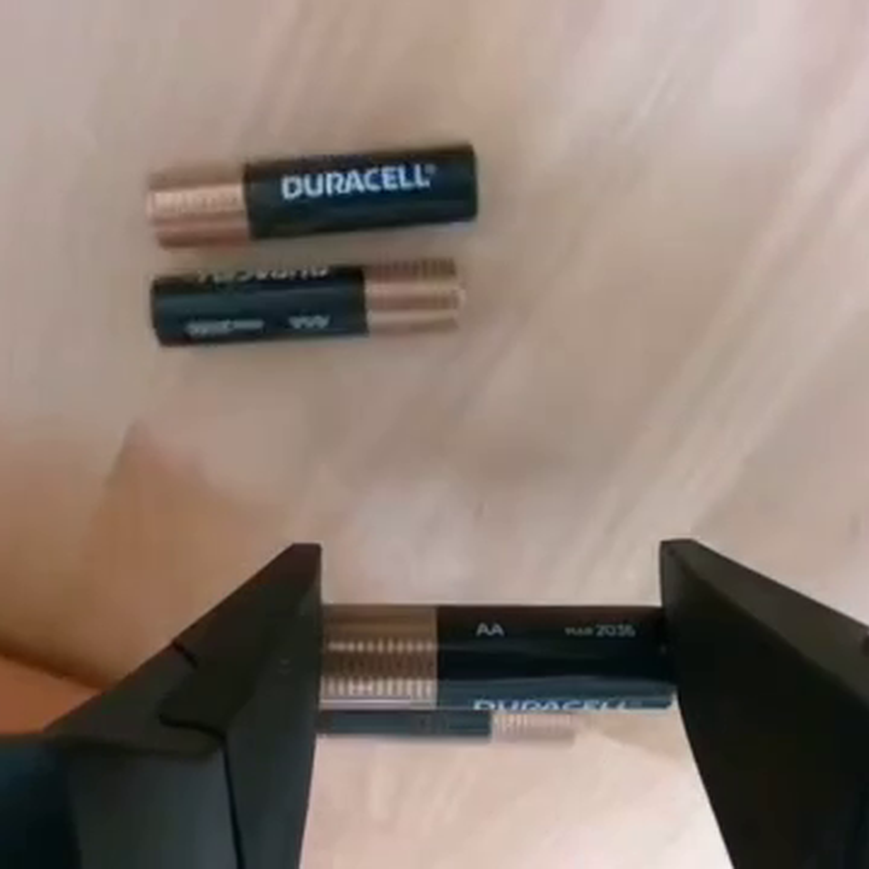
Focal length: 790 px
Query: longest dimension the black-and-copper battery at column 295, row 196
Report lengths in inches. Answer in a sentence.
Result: The real-world length of the black-and-copper battery at column 295, row 196 comes to approximately 1.7 in.
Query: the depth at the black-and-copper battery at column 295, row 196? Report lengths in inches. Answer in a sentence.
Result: In this image, the depth of the black-and-copper battery at column 295, row 196 is roughly 3.9 in.
